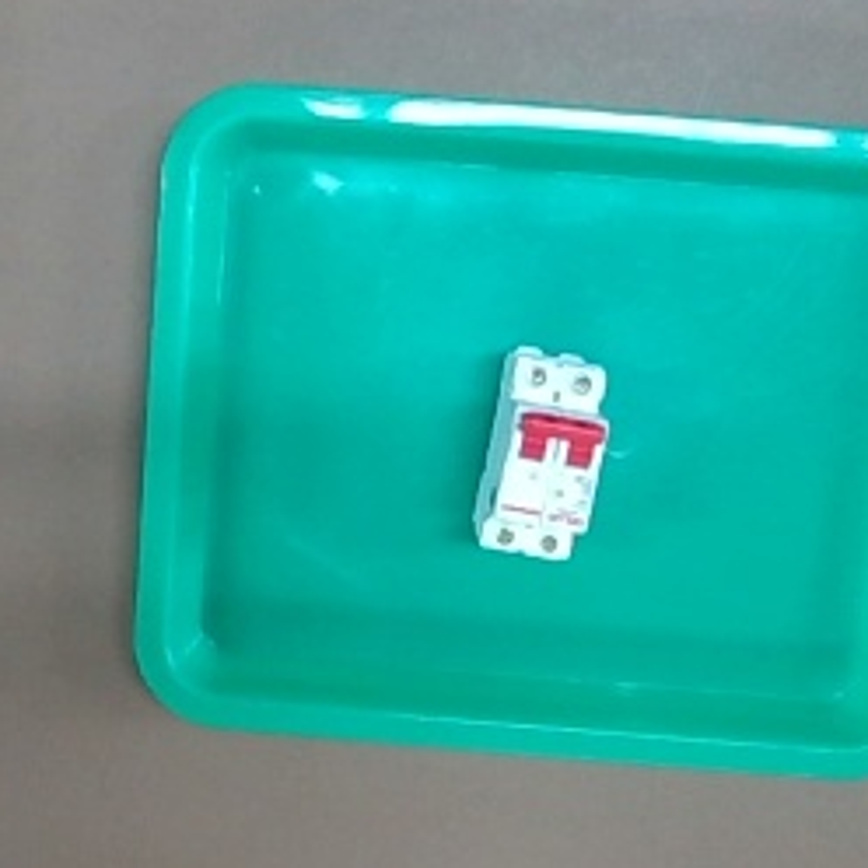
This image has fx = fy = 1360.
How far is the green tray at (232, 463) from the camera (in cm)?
55.2
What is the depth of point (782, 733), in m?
0.561
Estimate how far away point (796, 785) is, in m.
0.587
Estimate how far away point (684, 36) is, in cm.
54.3
